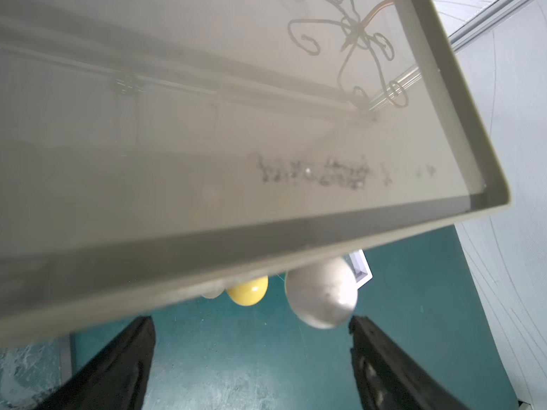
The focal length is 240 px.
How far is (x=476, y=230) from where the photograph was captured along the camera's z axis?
57.0 cm

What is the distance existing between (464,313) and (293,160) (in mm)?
570

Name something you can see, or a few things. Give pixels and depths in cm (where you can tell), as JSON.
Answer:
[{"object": "yellow knob", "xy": [247, 291]}, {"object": "pale knob", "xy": [320, 296], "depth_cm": 9.1}]

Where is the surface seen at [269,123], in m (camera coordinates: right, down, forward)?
(-0.001, -0.022, 0.069)

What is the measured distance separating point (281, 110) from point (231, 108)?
0.02 m

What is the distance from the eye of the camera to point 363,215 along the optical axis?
7.8 centimetres

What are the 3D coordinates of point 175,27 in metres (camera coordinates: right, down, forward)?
(-0.027, -0.046, 0.062)

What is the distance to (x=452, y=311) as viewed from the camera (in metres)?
0.46

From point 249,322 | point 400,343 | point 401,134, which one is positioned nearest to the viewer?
point 401,134

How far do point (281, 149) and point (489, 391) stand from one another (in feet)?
2.04

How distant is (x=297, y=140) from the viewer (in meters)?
0.07

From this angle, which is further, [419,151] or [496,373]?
[496,373]

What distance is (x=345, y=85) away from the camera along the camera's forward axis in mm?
95

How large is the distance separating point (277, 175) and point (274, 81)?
3.1 centimetres

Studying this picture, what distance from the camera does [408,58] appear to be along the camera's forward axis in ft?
0.41

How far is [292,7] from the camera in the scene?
89 millimetres

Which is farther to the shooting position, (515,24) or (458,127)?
(515,24)

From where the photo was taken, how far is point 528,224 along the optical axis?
20.03 inches
